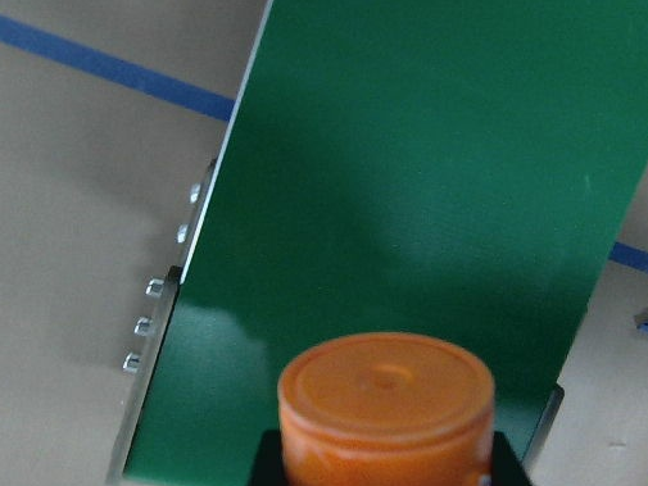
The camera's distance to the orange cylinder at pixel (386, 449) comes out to 12.0 cm.
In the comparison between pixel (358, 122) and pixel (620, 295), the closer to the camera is pixel (358, 122).
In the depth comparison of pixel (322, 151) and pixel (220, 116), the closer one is pixel (322, 151).
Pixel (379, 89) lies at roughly 19.7 cm from the camera.
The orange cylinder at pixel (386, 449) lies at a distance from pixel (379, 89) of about 12.1 cm.
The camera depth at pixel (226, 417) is 21.6 cm.
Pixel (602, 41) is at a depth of 20.4 cm.
